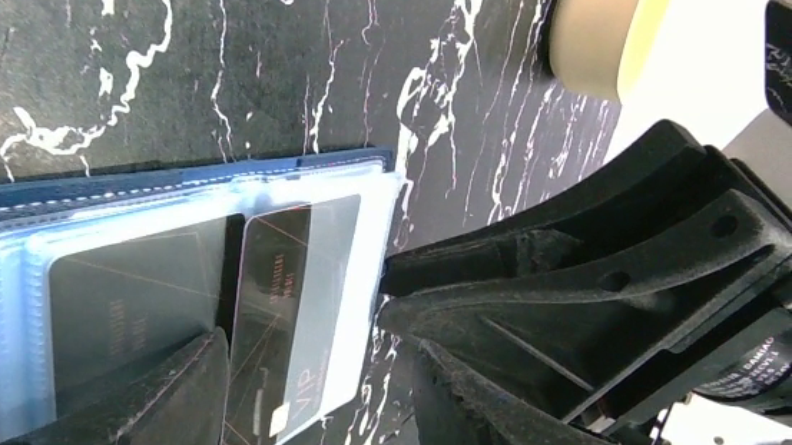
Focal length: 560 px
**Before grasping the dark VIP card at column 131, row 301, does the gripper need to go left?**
Yes.

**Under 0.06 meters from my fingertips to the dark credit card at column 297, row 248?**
Yes.

